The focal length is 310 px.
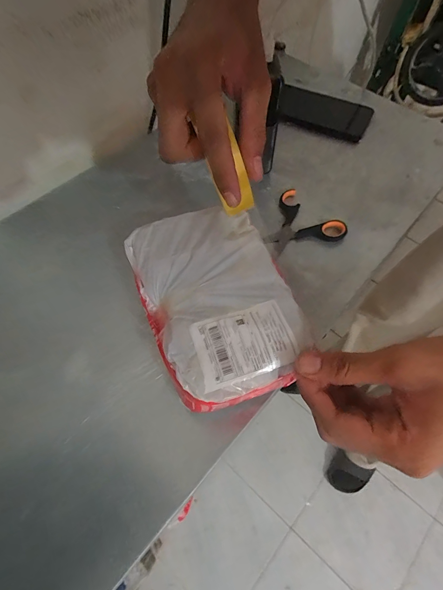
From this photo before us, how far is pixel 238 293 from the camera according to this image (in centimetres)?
26.3

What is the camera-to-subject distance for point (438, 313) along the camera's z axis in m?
0.592

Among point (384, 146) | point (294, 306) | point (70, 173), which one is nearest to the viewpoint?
point (294, 306)

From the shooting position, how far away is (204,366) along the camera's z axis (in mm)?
232

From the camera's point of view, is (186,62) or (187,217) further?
(187,217)

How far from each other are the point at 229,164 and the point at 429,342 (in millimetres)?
172

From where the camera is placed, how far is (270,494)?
2.966ft

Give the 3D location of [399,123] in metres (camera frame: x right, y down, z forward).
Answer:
(0.288, -0.278, 0.511)

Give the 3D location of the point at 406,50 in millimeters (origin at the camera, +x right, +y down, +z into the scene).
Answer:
(452, -596, 776)

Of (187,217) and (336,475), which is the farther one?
(336,475)

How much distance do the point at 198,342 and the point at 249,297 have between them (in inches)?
2.30

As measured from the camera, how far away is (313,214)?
412 millimetres

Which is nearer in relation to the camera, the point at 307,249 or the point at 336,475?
the point at 307,249

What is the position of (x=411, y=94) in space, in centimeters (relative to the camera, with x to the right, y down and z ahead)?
(47.7, -50.5, 79.7)

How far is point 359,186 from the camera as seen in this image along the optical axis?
0.447 metres

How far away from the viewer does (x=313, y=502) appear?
0.891 m

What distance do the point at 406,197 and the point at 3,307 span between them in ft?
1.734

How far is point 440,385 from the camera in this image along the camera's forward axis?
6.93 inches

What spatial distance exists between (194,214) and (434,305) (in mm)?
510

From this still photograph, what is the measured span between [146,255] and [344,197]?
29.6 centimetres

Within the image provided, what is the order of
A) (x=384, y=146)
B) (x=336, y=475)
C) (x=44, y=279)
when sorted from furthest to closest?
(x=336, y=475) → (x=384, y=146) → (x=44, y=279)

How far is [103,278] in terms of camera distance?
0.368m
